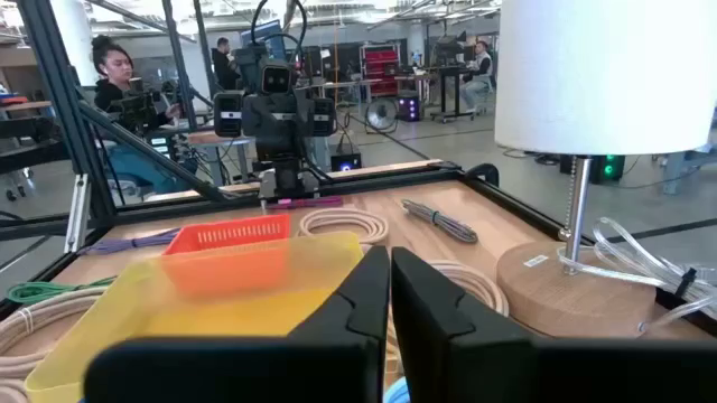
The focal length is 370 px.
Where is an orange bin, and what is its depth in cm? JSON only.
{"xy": [207, 274], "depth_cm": 42.8}
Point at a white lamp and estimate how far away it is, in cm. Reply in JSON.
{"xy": [608, 72], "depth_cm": 25.1}
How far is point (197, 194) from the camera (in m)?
0.812
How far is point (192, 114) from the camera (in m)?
2.025
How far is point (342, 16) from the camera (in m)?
4.223
